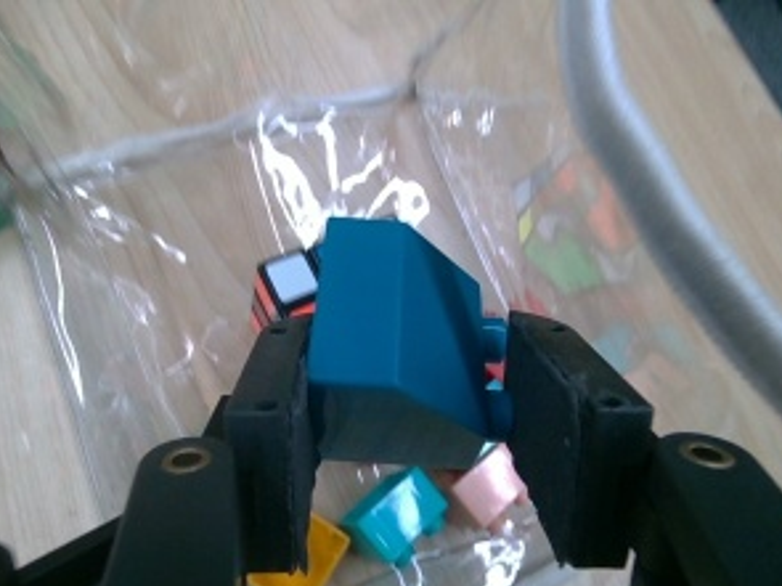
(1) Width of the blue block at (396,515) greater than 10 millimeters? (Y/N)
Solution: Y
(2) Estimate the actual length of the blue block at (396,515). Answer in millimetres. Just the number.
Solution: 34
